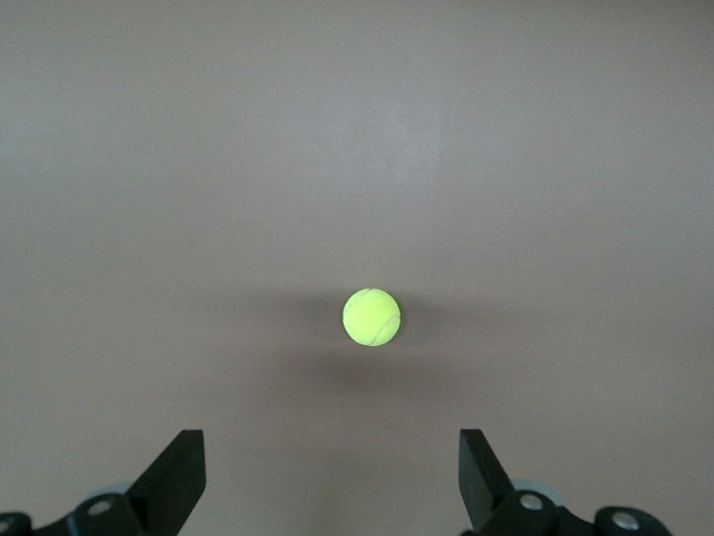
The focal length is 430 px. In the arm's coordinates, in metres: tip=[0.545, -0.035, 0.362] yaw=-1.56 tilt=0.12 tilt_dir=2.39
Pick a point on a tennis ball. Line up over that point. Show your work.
Tennis ball: at (370, 313)
Where the gripper would land: (376, 273)
Offset right in the picture ≈ -0.004 m
Offset up in the picture ≈ -0.037 m
Picture right, in the arm's axes = (cos(yaw), sin(yaw)) = (cos(-1.56), sin(-1.56)) = (0.011, -1.000)
Picture up, in the arm's axes = (-sin(yaw), cos(yaw)) = (1.000, 0.011)
Move = offset right * picture right + offset up * picture up = -0.004 * (0.011, -1.000) + (-0.037) * (1.000, 0.011) = (-0.037, 0.004) m
Target = tip + move = (0.545, -0.035) + (-0.037, 0.004) = (0.508, -0.031) m
Length of the move = sqrt((-0.037)^2 + 0.004^2) = 0.037 m
Lined up before the move (within 0.02 m)? 0.037 >= 0.02, so no
